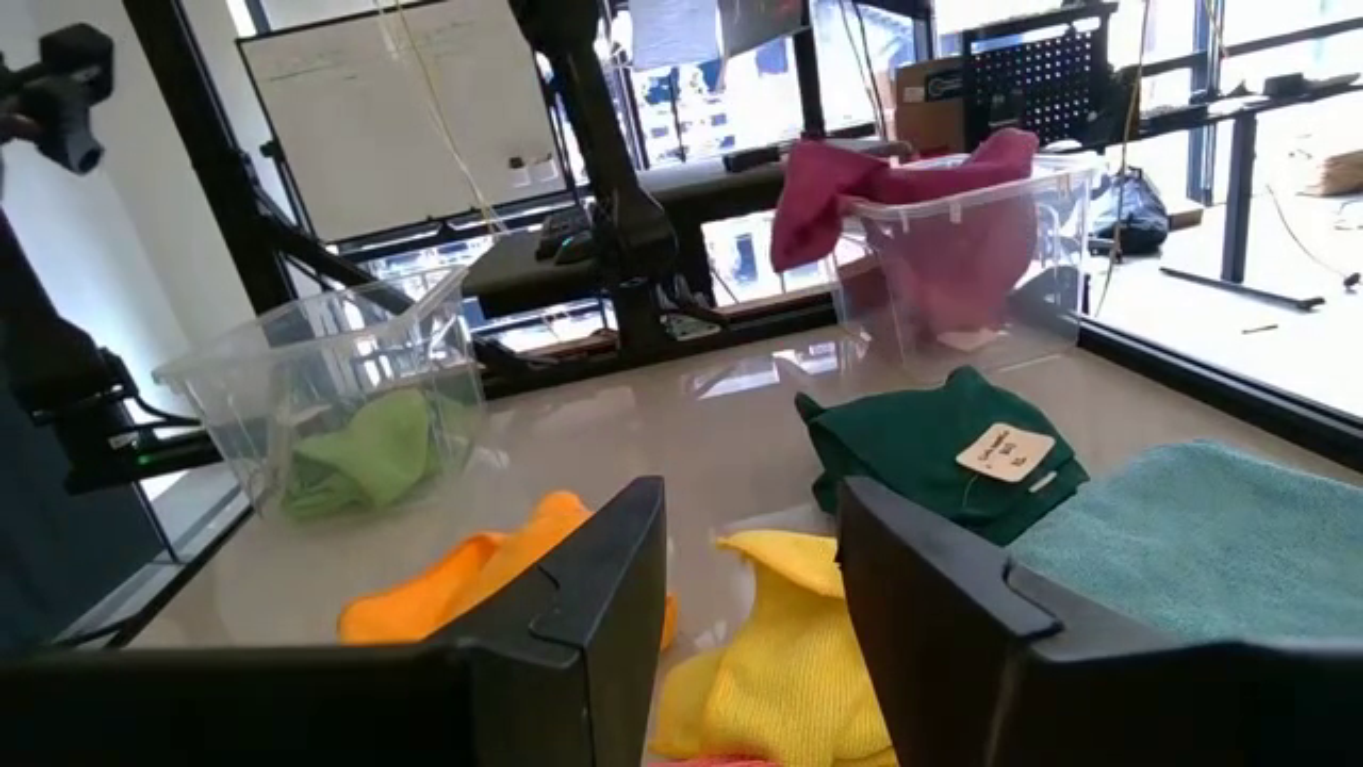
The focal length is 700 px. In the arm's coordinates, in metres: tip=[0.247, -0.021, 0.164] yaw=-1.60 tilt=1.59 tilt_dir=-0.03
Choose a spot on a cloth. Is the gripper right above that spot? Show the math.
Cloth: pixel (1208, 542)
Going straight down, the gripper lands: below the image
Error right in the image ≈ 0.187 m
Error up in the image ≈ 0.164 m
Image right, in the arm's axes = (cos(yaw), sin(yaw)) = (cos(-1.60), sin(-1.60)) = (-0.029, -1.000)
Image up, in the arm's axes = (-sin(yaw), cos(yaw)) = (1.000, -0.029)
Move = error right · image right + error up · image up = 0.187 · (-0.029, -1.000) + 0.164 · (1.000, -0.029) = (0.159, -0.192) m
New position = tip + move = (0.247, -0.021) + (0.159, -0.192) = (0.406, -0.213) m
Length of the move = √(0.159² + (-0.192)²) = 0.249 m
Lined up (within 0.02 m)? 0.249 ≥ 0.02, so no
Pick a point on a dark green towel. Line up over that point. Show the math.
Dark green towel: pixel (891, 437)
Going straight down, the gripper lands: below the image
Error right in the image ≈ 0.077 m
Error up in the image ≈ 0.262 m
Image right, in the arm's axes = (cos(yaw), sin(yaw)) = (cos(-1.60), sin(-1.60)) = (-0.029, -1.000)
Image up, in the arm's axes = (-sin(yaw), cos(yaw)) = (1.000, -0.029)
Move = error right · image right + error up · image up = 0.077 · (-0.029, -1.000) + 0.262 · (1.000, -0.029) = (0.260, -0.085) m
New position = tip + move = (0.247, -0.021) + (0.260, -0.085) = (0.507, -0.106) m
Length of the move = √(0.260² + (-0.085)²) = 0.274 m
Lined up before the move (within 0.02 m)? 0.274 ≥ 0.02, so no
